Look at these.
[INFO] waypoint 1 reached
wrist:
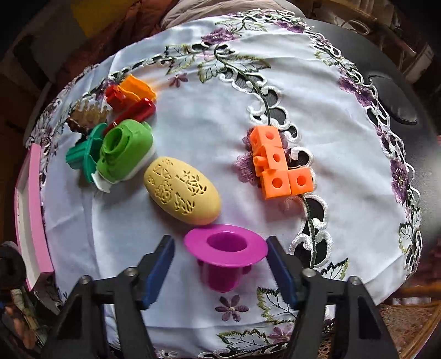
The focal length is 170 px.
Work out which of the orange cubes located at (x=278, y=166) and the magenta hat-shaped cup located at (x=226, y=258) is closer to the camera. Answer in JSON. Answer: {"answer": "magenta hat-shaped cup"}
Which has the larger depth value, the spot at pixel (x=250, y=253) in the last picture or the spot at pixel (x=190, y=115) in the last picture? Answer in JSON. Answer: {"answer": "spot at pixel (x=190, y=115) in the last picture"}
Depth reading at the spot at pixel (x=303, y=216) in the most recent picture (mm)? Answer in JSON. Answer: {"answer_mm": 132}
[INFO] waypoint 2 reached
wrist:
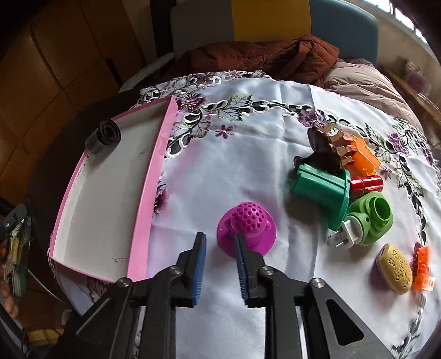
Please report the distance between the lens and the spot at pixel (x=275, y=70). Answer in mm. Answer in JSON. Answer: {"answer_mm": 436}
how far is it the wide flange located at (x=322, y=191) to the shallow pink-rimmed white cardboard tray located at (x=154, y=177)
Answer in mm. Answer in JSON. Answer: {"answer_mm": 179}
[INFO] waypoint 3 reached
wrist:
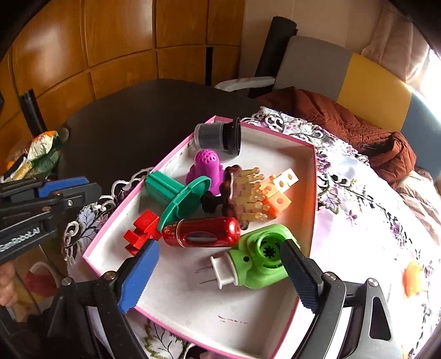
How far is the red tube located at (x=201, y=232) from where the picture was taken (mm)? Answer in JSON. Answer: {"answer_mm": 133}
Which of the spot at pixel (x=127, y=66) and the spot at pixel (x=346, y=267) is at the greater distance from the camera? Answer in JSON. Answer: {"answer": "spot at pixel (x=127, y=66)"}
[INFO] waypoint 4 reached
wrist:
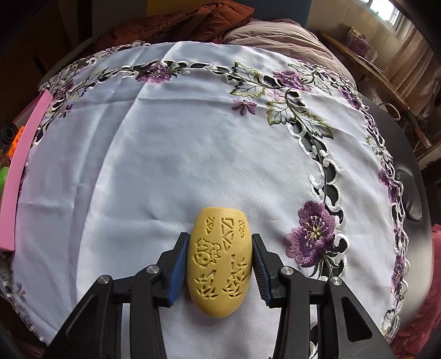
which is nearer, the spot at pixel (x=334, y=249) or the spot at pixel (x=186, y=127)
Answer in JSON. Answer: {"answer": "spot at pixel (x=334, y=249)"}
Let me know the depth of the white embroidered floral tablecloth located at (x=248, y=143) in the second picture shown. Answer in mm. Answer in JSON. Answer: {"answer_mm": 212}
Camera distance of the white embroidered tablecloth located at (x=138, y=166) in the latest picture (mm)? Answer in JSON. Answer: {"answer_mm": 137}
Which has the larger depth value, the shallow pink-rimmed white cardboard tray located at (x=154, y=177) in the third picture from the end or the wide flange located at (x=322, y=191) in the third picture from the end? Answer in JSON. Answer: {"answer": "shallow pink-rimmed white cardboard tray"}
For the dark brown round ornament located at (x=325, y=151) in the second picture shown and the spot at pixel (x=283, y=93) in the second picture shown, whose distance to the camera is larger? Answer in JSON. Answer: {"answer": "spot at pixel (x=283, y=93) in the second picture shown"}
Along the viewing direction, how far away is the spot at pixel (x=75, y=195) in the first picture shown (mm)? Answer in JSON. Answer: {"answer_mm": 170}
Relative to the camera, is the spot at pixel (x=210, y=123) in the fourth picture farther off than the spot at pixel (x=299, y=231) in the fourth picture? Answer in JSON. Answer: {"answer": true}
